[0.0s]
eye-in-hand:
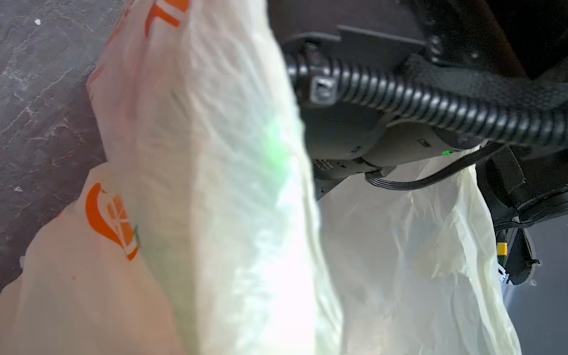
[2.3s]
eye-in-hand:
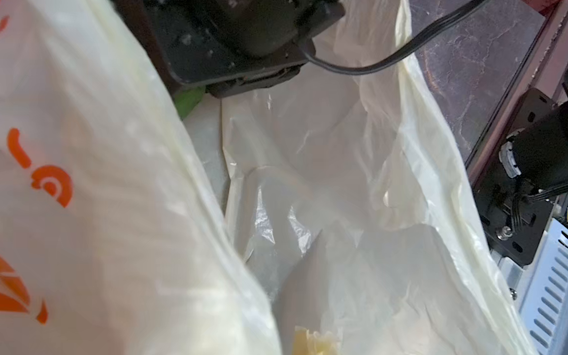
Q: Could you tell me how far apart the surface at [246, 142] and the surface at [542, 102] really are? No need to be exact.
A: 14 inches.
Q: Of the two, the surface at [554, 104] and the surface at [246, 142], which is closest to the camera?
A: The surface at [246, 142].
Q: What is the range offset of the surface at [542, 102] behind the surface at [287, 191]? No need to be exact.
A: 5 inches.
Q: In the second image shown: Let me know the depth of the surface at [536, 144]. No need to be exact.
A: 12 inches.
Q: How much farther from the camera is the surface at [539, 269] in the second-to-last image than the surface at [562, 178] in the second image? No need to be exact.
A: 5 inches.
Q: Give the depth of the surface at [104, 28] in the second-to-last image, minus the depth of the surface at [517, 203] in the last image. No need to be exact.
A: 2 inches.
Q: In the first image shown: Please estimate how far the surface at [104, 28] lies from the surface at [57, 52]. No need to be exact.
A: 2 inches.
